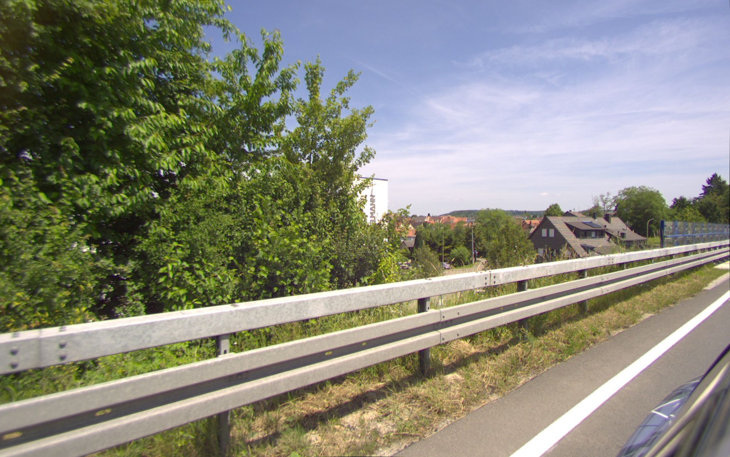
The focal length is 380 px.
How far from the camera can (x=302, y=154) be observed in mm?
7957

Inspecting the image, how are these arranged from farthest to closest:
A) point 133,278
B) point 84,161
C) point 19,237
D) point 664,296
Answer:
point 664,296 > point 133,278 > point 84,161 > point 19,237

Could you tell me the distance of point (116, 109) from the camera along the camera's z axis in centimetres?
477

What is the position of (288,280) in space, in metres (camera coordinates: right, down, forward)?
(-1.15, 0.88, 6.08)

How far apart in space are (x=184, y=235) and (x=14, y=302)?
1961mm

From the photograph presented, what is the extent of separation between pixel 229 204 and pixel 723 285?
38.2ft

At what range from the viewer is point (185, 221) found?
244 inches

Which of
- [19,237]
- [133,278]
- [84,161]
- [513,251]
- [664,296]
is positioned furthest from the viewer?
[513,251]

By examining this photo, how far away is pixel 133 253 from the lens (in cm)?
543

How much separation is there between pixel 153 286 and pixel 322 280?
273cm

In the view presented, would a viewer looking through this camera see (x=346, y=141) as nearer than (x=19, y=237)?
No

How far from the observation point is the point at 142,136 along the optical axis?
204 inches

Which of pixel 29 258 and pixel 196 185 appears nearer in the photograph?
pixel 29 258

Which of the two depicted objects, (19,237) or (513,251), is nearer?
(19,237)

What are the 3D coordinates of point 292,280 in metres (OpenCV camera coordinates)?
(-1.08, 0.88, 6.09)

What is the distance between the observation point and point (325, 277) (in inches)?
269

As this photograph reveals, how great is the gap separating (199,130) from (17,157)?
8.46ft

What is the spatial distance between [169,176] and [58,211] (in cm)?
208

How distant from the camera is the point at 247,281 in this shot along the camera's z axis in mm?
5382

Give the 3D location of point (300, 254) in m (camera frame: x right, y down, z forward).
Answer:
(-0.96, 0.48, 6.07)

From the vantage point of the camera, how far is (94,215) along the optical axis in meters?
4.83

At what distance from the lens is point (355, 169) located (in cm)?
875

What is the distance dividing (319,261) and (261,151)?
2.60 m
